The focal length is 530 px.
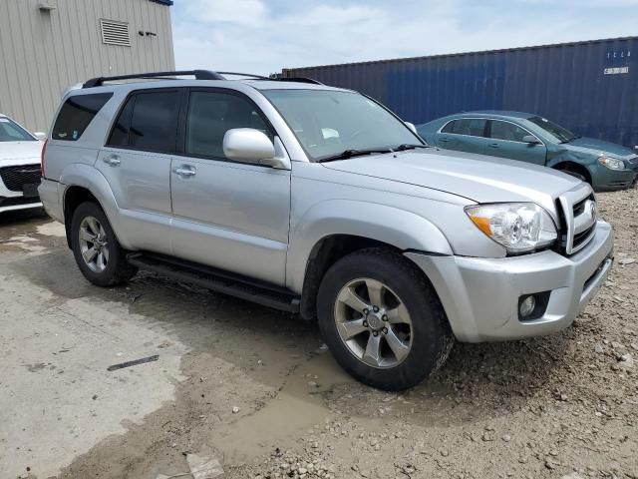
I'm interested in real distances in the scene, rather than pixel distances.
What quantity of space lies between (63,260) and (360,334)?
4.13 m

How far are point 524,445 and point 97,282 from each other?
12.5ft

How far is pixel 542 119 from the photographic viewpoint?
965 cm

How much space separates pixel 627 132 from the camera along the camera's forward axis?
1093cm

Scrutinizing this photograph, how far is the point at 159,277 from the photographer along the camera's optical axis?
16.8ft

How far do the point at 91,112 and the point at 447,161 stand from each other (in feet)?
10.4

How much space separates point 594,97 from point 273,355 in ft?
34.3

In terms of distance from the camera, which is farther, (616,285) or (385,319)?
(616,285)

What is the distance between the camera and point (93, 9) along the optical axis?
515 inches

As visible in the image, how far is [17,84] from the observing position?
1192cm

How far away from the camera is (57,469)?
8.02 ft

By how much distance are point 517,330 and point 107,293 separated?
11.7 ft

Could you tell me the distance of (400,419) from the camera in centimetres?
275

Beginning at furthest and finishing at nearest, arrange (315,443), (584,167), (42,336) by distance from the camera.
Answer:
(584,167) > (42,336) > (315,443)

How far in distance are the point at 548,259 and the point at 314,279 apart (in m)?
1.30

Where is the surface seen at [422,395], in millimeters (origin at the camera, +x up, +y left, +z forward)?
(-875, -579, 2959)

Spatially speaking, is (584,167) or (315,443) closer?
(315,443)

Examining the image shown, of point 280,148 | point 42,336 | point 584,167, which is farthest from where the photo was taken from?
point 584,167

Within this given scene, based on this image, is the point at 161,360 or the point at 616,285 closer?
the point at 161,360

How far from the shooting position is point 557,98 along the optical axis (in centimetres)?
1148

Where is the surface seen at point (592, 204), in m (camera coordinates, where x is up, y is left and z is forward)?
(0.22, -1.68, 3.24)

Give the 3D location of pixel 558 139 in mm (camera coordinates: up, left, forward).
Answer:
(1721, -4119, 9062)

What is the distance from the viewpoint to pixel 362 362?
3.01 meters
